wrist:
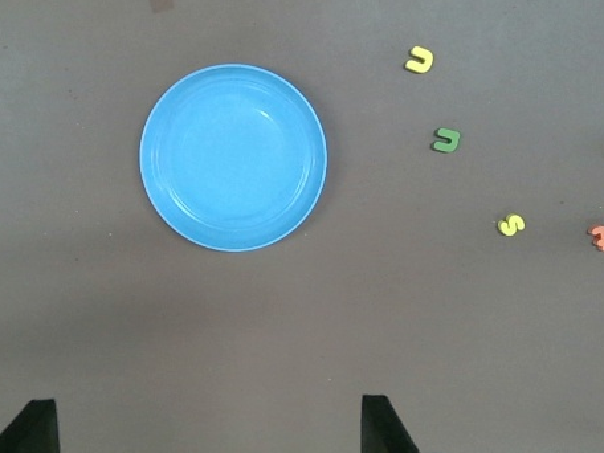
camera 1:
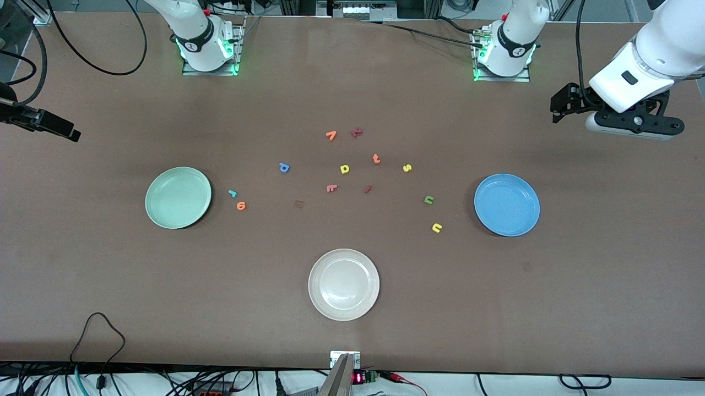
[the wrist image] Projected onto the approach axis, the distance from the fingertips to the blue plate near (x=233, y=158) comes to 0.40 metres.
